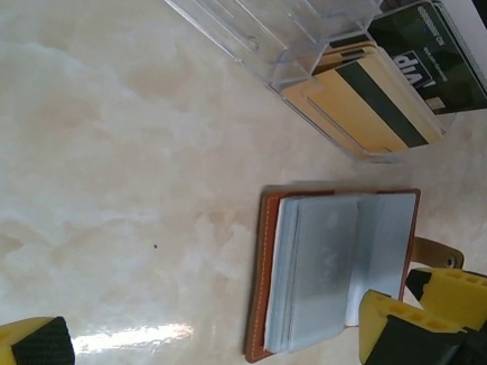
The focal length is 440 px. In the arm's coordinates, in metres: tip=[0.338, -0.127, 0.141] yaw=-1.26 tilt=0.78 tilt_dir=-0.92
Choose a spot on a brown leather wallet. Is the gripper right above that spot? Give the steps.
Brown leather wallet: pixel (271, 197)
Going straight down, the gripper lands at: (78, 214)
Error right in the picture: about 0.102 m
Error up in the picture: about -0.009 m (measured parallel to the ground, though from here the point appears above the landing spot)
Picture right, in the arm's axes = (cos(yaw), sin(yaw)) = (cos(-1.26), sin(-1.26)) = (0.306, -0.952)
Picture up, in the arm's axes = (-sin(yaw), cos(yaw)) = (0.952, 0.306)
Move = error right * picture right + error up * picture up = 0.102 * (0.306, -0.952) + (-0.009) * (0.952, 0.306) = (0.023, -0.100) m
New position = tip + move = (0.338, -0.127) + (0.023, -0.100) = (0.361, -0.227) m
Length of the move = sqrt(0.023^2 + (-0.100)^2) = 0.103 m
Lined up (within 0.02 m)? 0.103 >= 0.02, so no
